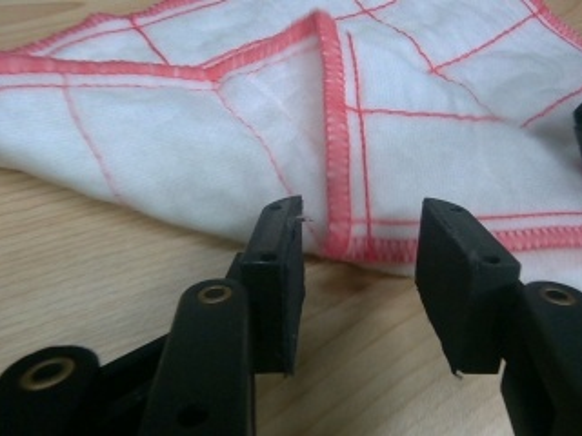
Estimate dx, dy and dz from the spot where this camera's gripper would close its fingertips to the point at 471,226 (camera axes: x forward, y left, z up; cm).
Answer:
(-3.2, -1.9, 0.6)

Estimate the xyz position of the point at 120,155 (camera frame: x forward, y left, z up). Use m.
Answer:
(0.124, 0.051, 0.019)

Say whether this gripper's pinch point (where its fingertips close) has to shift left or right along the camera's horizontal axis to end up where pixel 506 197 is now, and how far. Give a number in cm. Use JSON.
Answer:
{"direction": "right", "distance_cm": 4.4}

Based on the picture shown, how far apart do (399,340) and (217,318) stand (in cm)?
7.1

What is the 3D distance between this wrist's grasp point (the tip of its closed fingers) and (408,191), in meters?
0.021

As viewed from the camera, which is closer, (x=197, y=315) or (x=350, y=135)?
(x=197, y=315)

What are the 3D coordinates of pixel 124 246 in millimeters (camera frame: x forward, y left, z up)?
(125, 50, -9)

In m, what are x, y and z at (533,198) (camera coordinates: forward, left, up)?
(0.120, -0.078, 0.006)

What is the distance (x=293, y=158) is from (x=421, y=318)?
6.5 centimetres

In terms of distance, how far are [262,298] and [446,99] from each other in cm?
10.9

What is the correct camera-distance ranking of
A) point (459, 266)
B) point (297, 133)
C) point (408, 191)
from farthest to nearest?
point (297, 133), point (408, 191), point (459, 266)

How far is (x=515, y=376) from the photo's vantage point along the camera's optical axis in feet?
0.212

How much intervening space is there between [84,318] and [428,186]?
10.4 centimetres

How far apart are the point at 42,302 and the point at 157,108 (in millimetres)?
68

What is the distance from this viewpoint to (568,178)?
127 millimetres

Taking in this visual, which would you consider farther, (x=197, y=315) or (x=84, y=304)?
(x=84, y=304)

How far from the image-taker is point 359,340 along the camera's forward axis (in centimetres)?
11.5

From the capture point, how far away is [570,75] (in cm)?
17.5

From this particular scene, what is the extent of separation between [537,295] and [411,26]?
0.160 meters

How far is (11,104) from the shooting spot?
128 mm

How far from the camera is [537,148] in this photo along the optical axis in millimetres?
132

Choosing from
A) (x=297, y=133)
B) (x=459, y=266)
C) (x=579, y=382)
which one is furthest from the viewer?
(x=297, y=133)

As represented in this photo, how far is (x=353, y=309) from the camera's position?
0.119 m

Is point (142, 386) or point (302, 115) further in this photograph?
point (302, 115)

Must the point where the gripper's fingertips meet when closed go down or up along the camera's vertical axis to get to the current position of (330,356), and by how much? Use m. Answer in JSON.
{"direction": "down", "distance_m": 0.032}

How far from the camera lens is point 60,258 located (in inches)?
4.81

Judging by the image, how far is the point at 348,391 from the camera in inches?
4.27
